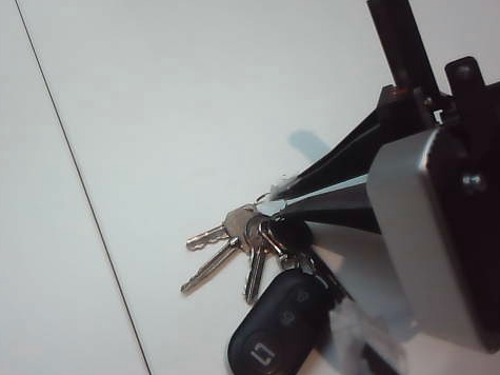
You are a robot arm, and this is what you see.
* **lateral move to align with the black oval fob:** 4.9cm to the right
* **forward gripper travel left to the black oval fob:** 10.6cm
